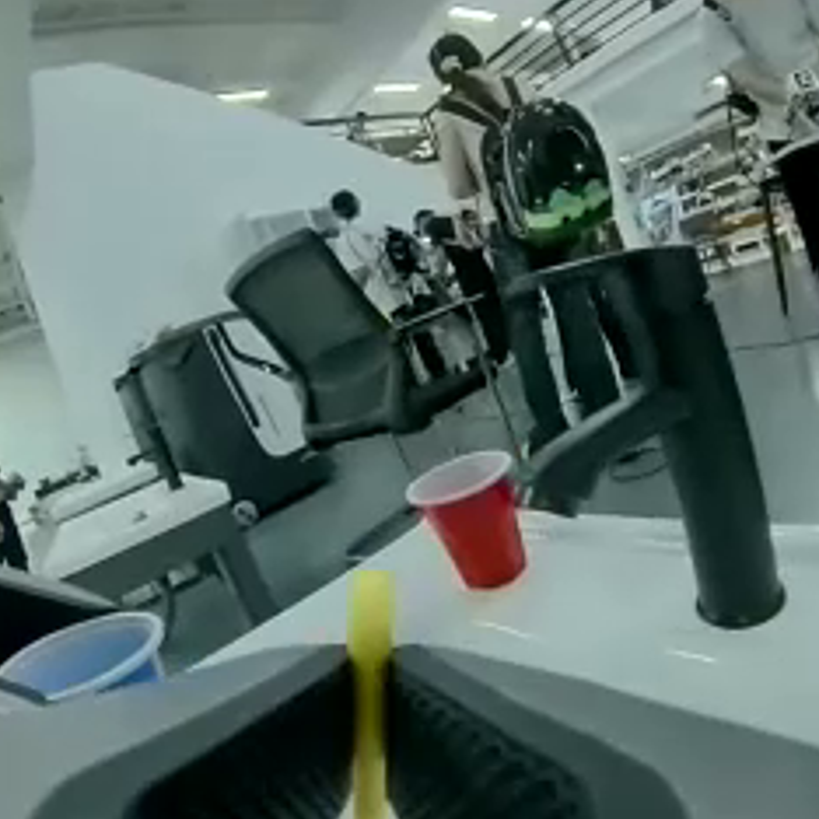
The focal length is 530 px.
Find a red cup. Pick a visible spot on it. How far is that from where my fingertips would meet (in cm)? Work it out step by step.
Where the fingertips would meet: pixel (342, 636), depth ≈ 10.7 cm
Red cup: pixel (463, 498), depth ≈ 32.7 cm
Ahead = object depth - fingertip depth = 32.7 - 10.7 = 22.0 cm
Right of the fingertips ≈ 6.3 cm
Down from the fingertips ≈ 1.7 cm
Straight-line distance = √(ahead² + right² + down²) = √(22.0² + 6.3² + 1.7²) = 22.9 cm
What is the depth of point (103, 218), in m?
3.143
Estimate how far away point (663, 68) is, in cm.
474.8
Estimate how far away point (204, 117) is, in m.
3.931
